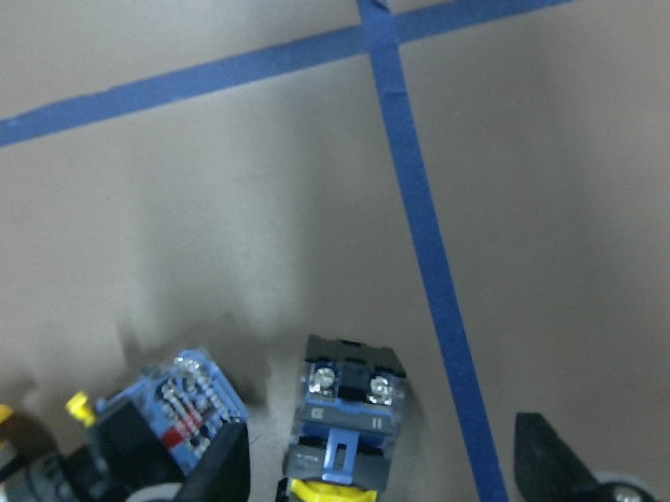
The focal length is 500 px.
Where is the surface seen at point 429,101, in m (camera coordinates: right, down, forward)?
(0.032, -0.051, 0.169)

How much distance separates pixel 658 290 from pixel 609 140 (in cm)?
5.6

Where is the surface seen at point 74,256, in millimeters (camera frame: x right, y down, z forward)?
(-90, 2, 174)

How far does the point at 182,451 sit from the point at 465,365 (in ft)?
0.335

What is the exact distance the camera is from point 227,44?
17.1 cm

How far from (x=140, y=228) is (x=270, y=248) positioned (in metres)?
0.046

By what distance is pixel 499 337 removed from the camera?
0.572 feet

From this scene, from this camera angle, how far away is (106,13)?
0.170 m

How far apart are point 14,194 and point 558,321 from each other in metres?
0.193

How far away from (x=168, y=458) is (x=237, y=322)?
5.0 centimetres

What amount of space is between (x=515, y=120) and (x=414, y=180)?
0.130 ft

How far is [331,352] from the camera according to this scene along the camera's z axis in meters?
0.174

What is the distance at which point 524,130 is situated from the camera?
0.169m

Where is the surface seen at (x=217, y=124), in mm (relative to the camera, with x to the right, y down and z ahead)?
(-41, -44, 172)

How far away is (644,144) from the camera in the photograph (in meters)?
0.170

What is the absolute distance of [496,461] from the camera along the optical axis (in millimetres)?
179

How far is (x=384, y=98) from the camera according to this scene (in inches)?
6.74

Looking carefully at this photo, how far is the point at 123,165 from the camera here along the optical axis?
0.568 ft
